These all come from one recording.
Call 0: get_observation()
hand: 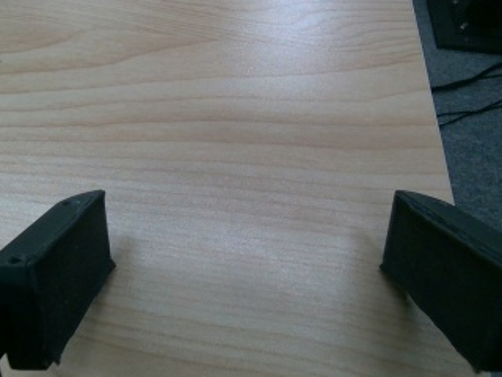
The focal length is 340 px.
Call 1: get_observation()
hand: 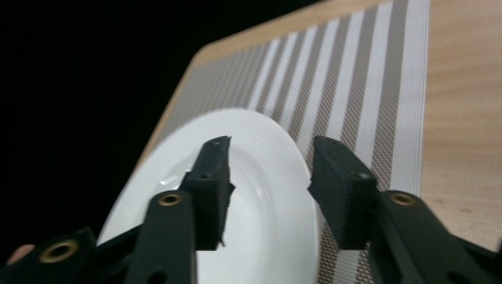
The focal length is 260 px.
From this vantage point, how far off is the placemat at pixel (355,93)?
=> Roughly 188 mm.
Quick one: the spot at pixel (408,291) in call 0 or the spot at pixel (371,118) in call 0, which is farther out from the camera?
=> That would be the spot at pixel (371,118) in call 0.
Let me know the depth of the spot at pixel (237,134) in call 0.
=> About 129 mm from the camera.
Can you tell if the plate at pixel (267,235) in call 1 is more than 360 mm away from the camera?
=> No.
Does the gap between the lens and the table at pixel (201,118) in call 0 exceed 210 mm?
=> No.
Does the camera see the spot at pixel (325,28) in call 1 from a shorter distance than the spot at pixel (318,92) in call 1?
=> No.
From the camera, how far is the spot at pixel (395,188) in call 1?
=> Looks like 141 mm.
